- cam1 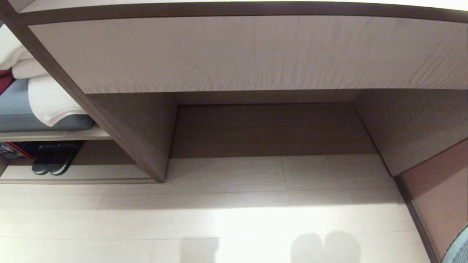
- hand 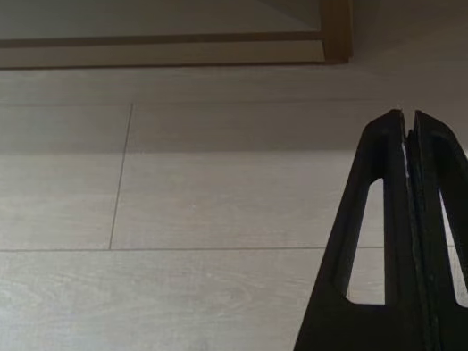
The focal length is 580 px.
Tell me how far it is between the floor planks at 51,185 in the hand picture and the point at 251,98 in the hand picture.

I'd say 0.28 m.

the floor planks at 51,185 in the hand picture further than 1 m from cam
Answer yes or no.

no

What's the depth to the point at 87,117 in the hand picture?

That's 0.82 m.

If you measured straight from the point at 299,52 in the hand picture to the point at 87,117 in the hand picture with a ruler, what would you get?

0.29 m

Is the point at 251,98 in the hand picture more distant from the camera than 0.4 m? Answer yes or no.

yes

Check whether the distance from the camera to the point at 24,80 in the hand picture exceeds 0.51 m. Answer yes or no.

yes

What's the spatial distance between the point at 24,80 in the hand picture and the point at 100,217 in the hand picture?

roughly 0.24 m

